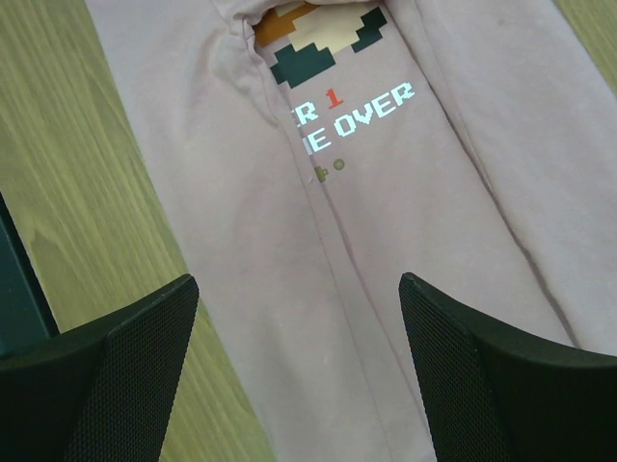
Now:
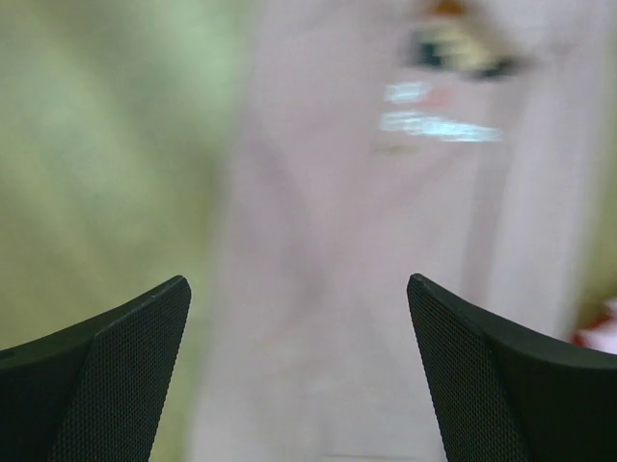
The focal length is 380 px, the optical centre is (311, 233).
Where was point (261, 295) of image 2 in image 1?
[369, 256]
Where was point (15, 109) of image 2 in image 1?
[160, 78]
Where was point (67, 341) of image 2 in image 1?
on the gripper
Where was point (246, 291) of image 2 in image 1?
[352, 250]
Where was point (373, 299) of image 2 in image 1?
[503, 268]
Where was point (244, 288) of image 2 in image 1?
[351, 246]
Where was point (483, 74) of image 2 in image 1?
out of view
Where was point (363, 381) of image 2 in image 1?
hidden
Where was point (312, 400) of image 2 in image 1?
hidden
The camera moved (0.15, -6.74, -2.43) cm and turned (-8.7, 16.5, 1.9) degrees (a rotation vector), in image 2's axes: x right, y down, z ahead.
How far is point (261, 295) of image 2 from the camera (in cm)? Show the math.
Same point in image 1: (369, 256)
Lens distortion: small
Without the rotation = (369, 256) rotated by (8.7, -16.5, -1.9) degrees = (258, 198)
Shift in y = 198 − 295 = -97 px
Pixels from centre = 198 − 233 = -35 px
Depth = (focal length × move down − pixels from centre × move ahead) / shift = (380 × (-6.74) − (-35) × (-2.43)) / (-97) = (-2561.2 − 85.05) / (-97) = -2646.25 / (-97) = 27.3 cm
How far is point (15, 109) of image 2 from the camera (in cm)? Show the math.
Same point in image 1: (160, 78)
Lens distortion: small
Without the rotation = (160, 78) rotated by (8.7, -16.5, -1.9) degrees = (-19, -25)
Shift in y = -25 − 109 = -134 px
Pixels from centre = -25 − 233 = -258 px
Depth = (focal length × move down − pixels from centre × move ahead) / shift = (380 × (-6.74) − (-258) × (-2.43)) / (-134) = (-2561.2 − 626.94) / (-134) = -3188.14 / (-134) = 23.8 cm
